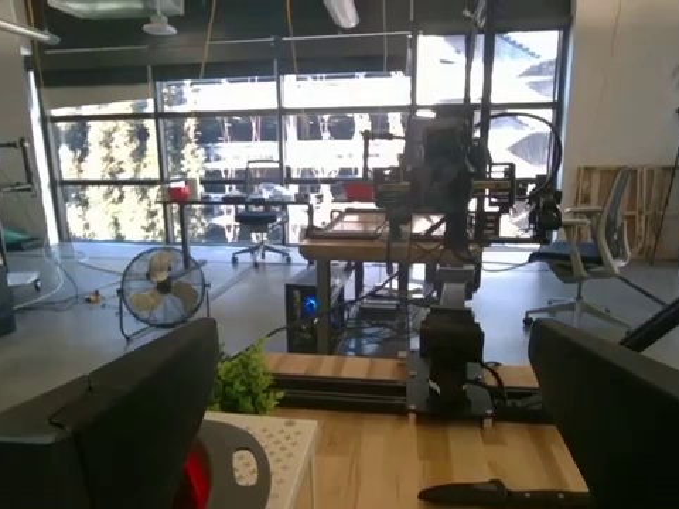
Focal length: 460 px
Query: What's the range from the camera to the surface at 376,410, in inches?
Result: The surface at 376,410 sits about 27.0 in away.
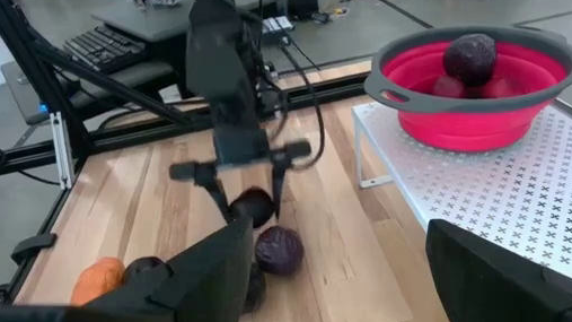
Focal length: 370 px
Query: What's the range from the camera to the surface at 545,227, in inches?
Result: The surface at 545,227 sits about 11.4 in away.
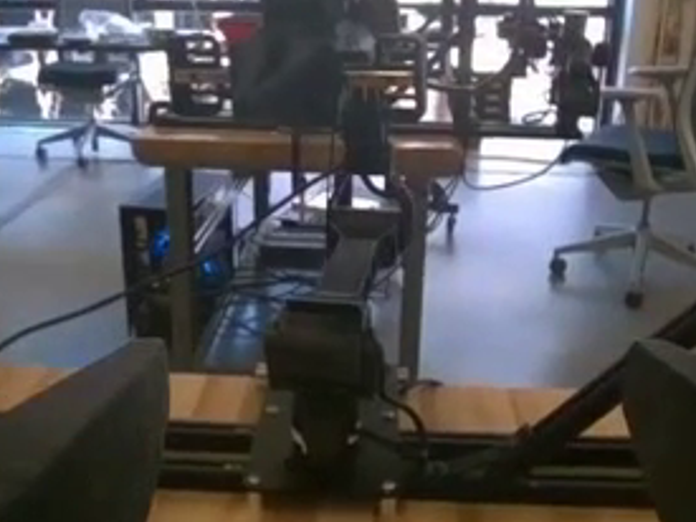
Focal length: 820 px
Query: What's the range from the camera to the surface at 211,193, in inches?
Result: The surface at 211,193 sits about 93.3 in away.
